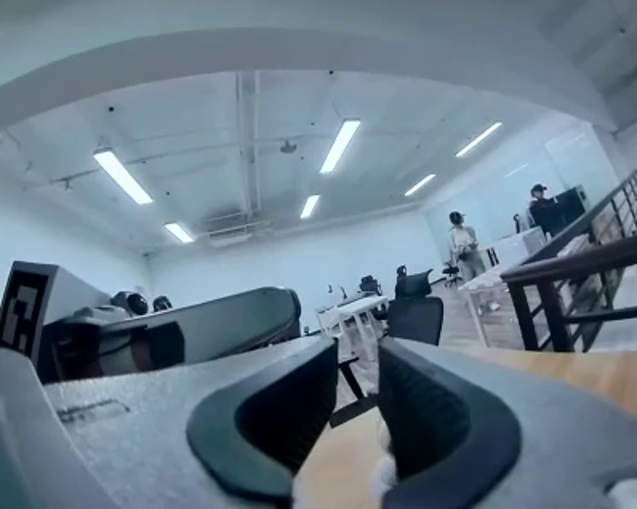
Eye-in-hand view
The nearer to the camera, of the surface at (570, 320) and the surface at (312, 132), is the surface at (570, 320).
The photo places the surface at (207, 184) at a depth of 3.84 m.
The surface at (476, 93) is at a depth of 3.10 m.
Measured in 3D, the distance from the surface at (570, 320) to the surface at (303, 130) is 3.73 m.
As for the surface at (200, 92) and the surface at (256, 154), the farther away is the surface at (256, 154).
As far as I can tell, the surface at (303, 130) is 3.40 m from the camera.
